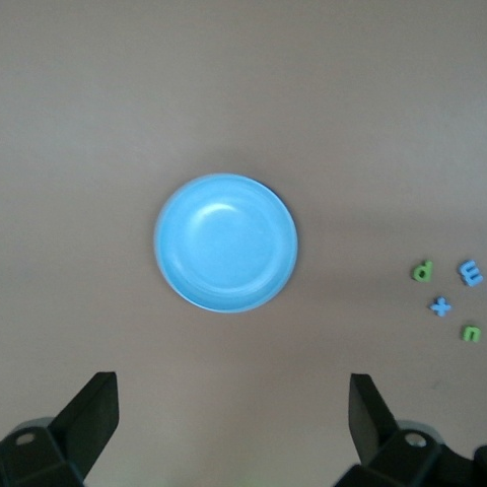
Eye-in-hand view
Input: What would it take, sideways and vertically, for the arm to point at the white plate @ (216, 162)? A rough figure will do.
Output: not in view
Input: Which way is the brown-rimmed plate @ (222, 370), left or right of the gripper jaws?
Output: not visible
Input: Point to the blue plate, then give the depth in mm.
Output: (225, 242), 581 mm
